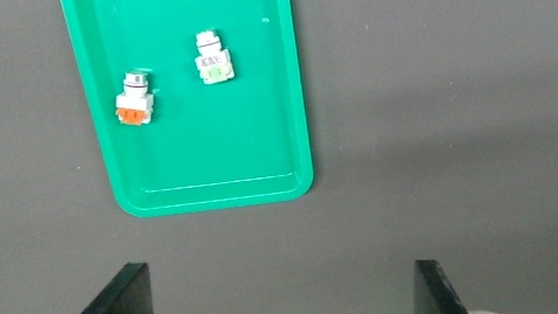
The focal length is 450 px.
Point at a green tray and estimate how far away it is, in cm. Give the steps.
Location: (222, 145)
Edges: (85, 92), (298, 62)
Span in pixels = √((298 - 85)² + (92 - 62)²) = 215 px
True span ≈ 26.3 cm
Depth = focal length × true span / span in pixels = 450 × 26.3 / 215 = 55.0 cm
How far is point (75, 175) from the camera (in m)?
0.613
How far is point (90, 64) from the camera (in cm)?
54.4
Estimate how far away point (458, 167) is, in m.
0.619
